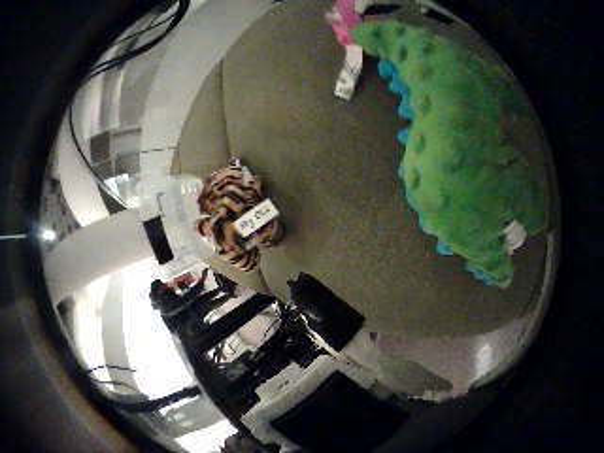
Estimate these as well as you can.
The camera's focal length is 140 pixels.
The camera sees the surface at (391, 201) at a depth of 125 mm.
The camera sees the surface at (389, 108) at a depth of 95 mm.
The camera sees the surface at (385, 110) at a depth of 98 mm.
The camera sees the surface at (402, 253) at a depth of 130 mm.
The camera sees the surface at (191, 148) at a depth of 404 mm.
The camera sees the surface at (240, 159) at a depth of 240 mm.
